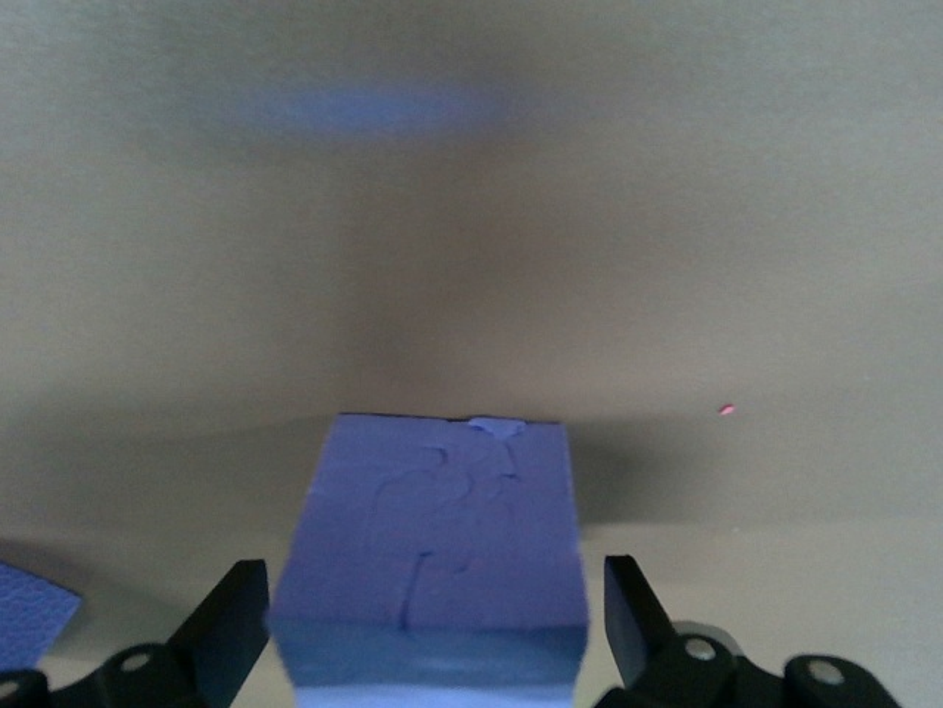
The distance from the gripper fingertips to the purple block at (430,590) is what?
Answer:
0.054 m
